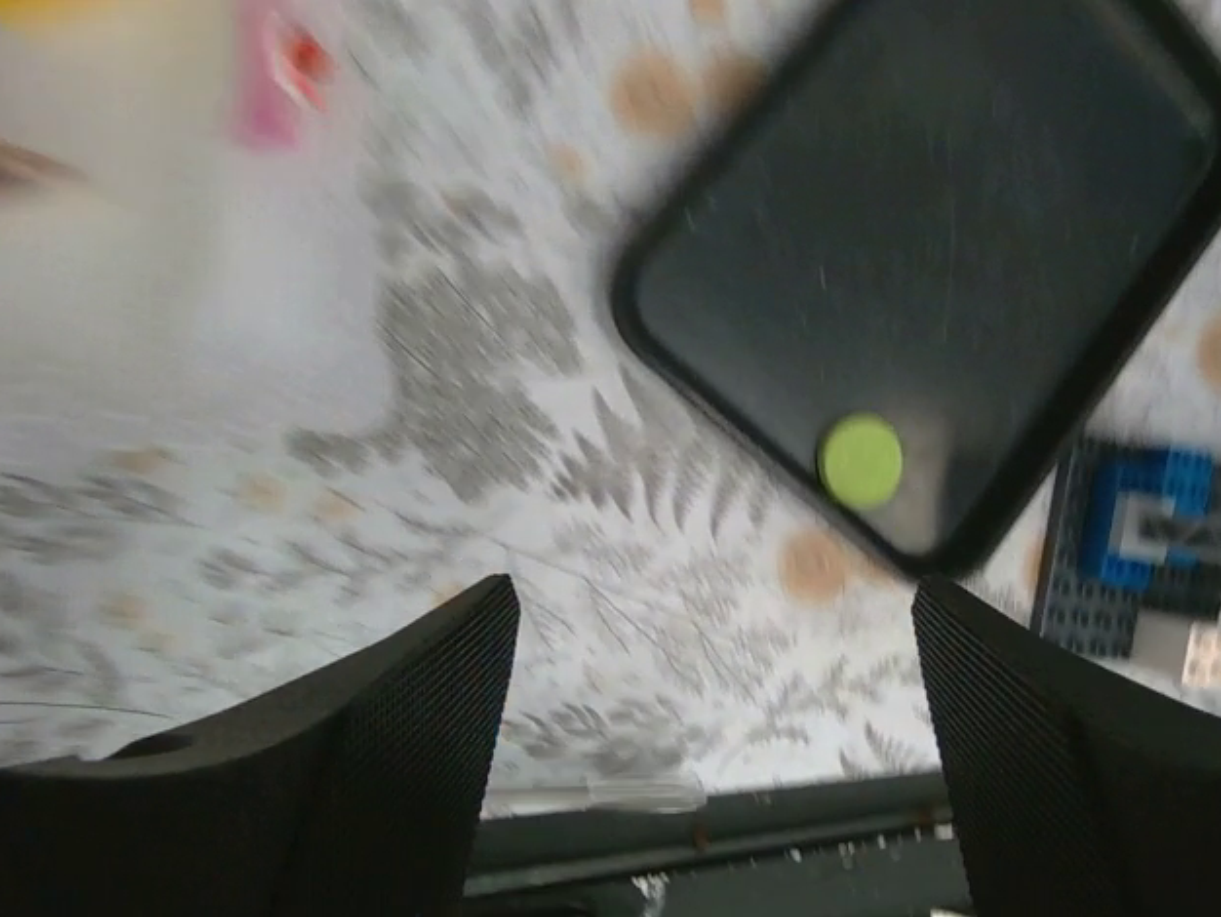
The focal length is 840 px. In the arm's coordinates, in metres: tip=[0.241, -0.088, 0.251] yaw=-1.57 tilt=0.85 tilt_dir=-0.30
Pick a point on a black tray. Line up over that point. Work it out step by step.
Black tray: pixel (913, 254)
Spot straight below the gripper: (554, 480)
Gap right in the image: about 0.183 m
Gap up in the image: about 0.114 m
Image right, in the arm's axes = (cos(yaw), sin(yaw)) = (cos(-1.57), sin(-1.57)) = (0.001, -1.000)
Image up, in the arm's axes = (-sin(yaw), cos(yaw)) = (1.000, 0.001)
Move = gap right * image right + gap up * image up = 0.183 * (0.001, -1.000) + 0.114 * (1.000, 0.001) = (0.114, -0.183) m
Goal = tip + move = (0.241, -0.088) + (0.114, -0.183) = (0.355, -0.271) m
Length of the move = sqrt(0.114^2 + (-0.183)^2) = 0.216 m
Lined up before the move (within 0.02 m)? 0.216 >= 0.02, so no
